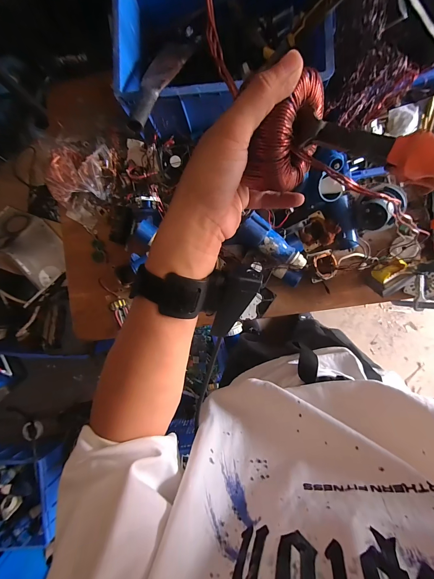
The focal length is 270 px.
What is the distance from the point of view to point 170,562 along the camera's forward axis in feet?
0.602

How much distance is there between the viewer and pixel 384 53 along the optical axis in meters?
0.525

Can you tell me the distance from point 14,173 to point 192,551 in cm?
147.9

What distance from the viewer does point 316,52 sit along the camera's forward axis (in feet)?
1.904

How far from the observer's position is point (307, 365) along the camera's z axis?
0.431 m

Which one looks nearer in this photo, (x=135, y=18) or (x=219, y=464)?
(x=219, y=464)

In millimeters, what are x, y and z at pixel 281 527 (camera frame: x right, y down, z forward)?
(50, 184, 206)

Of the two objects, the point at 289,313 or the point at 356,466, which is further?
the point at 289,313

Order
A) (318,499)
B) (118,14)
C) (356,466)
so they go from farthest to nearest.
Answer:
1. (118,14)
2. (356,466)
3. (318,499)

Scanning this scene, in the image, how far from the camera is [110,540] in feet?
0.583

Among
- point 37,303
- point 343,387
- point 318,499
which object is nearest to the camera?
point 318,499

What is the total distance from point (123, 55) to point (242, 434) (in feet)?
2.695

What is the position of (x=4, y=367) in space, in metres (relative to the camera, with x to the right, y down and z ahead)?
(-1.106, 0.405, 1.381)

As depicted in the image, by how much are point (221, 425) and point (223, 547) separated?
0.123 meters

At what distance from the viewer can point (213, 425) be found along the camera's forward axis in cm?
32.1

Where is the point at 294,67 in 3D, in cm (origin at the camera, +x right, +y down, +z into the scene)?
(4.7, -13.3, 16.0)

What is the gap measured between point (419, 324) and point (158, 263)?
1.586 meters

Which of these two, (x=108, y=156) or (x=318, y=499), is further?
(x=108, y=156)

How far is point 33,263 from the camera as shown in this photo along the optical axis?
1121mm

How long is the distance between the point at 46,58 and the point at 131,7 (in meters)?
1.073

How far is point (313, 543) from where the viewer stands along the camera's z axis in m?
0.190

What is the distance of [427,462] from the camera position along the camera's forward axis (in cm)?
25.9

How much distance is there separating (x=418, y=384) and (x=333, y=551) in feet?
5.075
